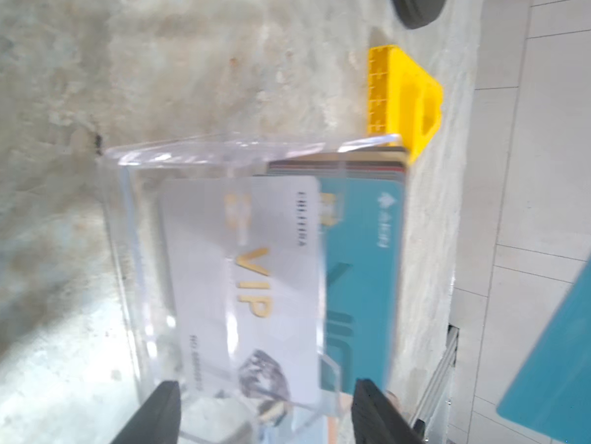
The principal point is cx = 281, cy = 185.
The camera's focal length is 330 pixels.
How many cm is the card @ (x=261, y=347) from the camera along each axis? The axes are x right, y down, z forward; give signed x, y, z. -0.2, 5.0, 12.3
